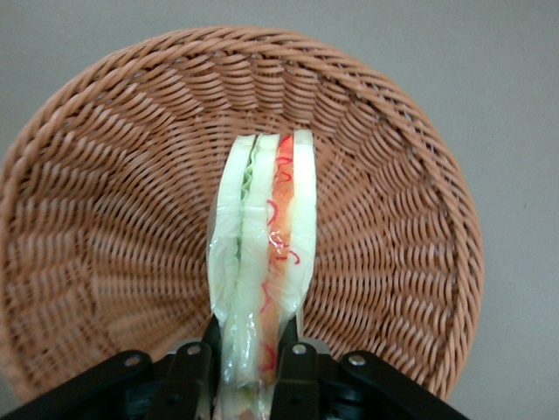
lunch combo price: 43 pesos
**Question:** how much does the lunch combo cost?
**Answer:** 43 pesos

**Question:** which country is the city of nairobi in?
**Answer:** kenya

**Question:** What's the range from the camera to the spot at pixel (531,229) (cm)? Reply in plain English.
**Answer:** That's 25.7cm.

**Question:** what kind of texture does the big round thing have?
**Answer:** a woven wicker texture

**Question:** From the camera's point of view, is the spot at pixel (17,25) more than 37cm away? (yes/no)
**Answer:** No

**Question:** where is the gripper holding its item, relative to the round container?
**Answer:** the gripper is holding it over the inside of the round container.

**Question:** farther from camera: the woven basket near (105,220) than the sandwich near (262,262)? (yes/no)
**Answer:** Yes

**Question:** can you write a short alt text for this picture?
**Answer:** a robot gripper holds a plastic-wrapped sandwich over a round brown wicker basket on a grey surface.

